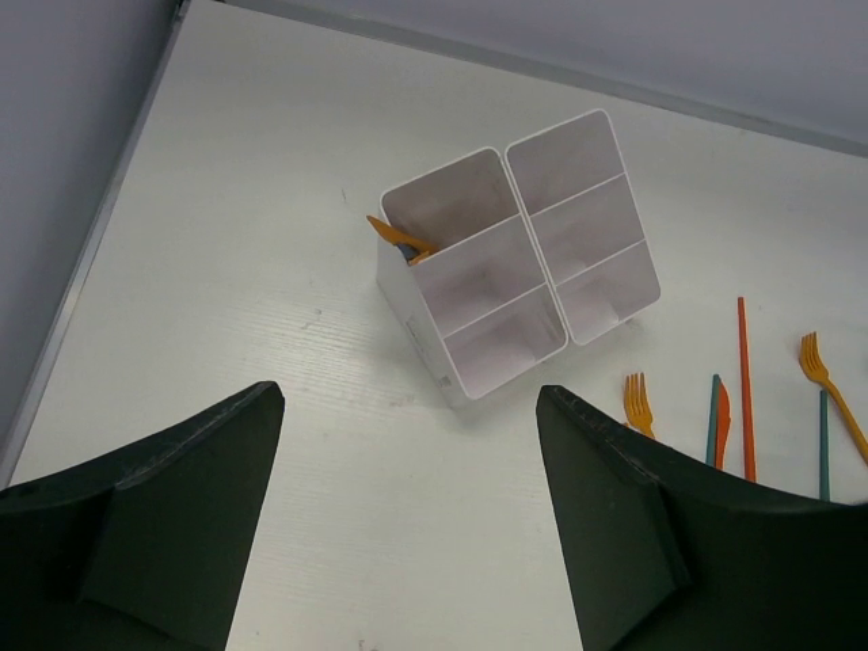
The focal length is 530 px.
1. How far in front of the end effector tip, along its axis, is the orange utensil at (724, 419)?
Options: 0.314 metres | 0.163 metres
0.163 metres
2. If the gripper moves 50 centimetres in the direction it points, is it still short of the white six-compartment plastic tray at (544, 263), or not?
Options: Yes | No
No
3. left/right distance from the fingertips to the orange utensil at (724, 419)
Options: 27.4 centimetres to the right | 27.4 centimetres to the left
27.4 centimetres to the right
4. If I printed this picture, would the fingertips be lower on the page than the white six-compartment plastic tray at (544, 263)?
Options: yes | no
yes
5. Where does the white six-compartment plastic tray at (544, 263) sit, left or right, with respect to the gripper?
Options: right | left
right
